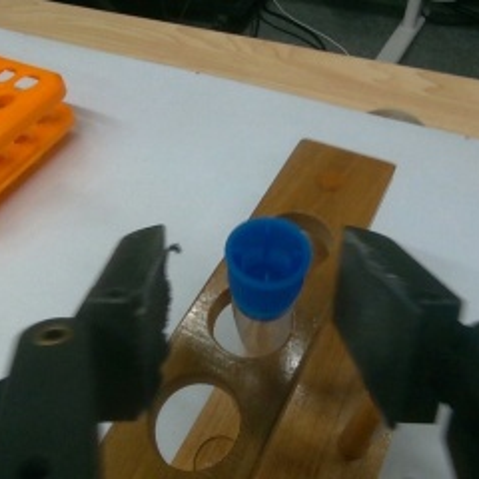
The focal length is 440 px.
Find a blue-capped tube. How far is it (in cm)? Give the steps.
Position in the image: (268, 268)
Edges: (230, 286), (302, 286)
Size in pixels = 302 - 230 = 72 px
True size: about 1.4 cm
Distance = focal length * true size / size in pixels = 440 * 1.4 / 72 = 8.6 cm
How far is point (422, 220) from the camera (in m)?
0.237
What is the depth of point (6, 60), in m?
0.294
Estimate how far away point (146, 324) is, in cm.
7.6
